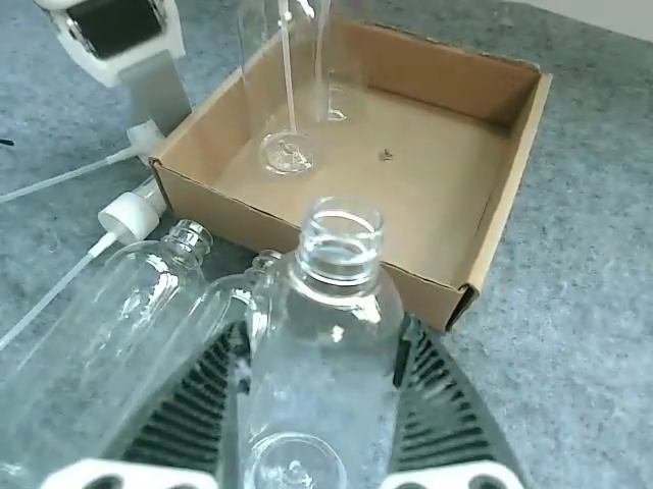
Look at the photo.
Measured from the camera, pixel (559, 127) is 0.29 m away.
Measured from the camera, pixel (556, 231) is 0.24 m away.
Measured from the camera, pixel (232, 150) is 0.26 m away.
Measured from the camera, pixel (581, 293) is 0.22 m away.
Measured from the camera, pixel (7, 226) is 0.23 m away.
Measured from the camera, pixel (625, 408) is 0.19 m away.
